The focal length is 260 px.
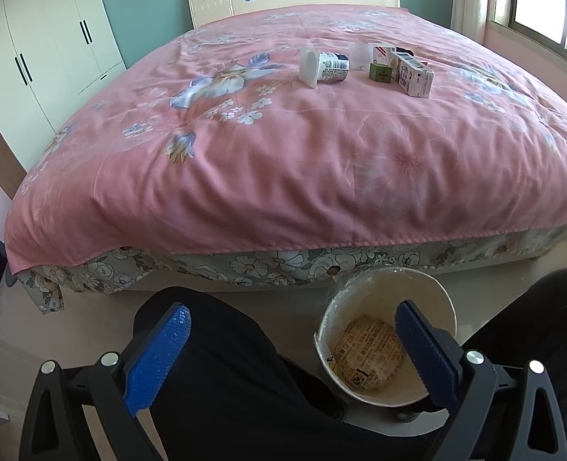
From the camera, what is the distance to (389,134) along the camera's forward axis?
0.889ft

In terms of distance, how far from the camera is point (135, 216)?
30.5 centimetres

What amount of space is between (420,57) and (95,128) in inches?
31.52

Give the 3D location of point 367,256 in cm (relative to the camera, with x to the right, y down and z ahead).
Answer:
(14.7, 4.5, 42.7)

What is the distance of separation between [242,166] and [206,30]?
164.0cm

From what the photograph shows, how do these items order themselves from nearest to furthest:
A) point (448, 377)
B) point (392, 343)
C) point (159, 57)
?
point (448, 377) < point (392, 343) < point (159, 57)

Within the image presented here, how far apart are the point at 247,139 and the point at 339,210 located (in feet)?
0.458

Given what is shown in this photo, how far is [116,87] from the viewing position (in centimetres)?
68.0

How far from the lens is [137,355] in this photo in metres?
0.070

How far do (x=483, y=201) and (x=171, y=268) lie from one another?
0.526 metres

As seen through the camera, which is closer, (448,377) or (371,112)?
(448,377)

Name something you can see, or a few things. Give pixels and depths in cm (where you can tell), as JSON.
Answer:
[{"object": "pink bedspread", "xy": [312, 156], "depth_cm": 27.9}, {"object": "small green box", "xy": [379, 72], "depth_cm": 34.0}, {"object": "window", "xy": [561, 2]}, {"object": "white wardrobe", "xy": [42, 61]}, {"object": "milk carton", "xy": [414, 75], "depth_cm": 28.6}, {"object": "white yogurt cup", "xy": [322, 65], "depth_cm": 31.5}]

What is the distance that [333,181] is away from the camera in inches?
11.10

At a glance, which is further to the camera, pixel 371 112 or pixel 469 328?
pixel 469 328

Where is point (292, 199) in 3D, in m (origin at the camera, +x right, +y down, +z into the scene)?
(0.010, -0.036, 0.291)

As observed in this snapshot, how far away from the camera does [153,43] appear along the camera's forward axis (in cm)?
174.3

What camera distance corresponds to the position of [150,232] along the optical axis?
0.324 meters

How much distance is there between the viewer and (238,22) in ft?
4.010
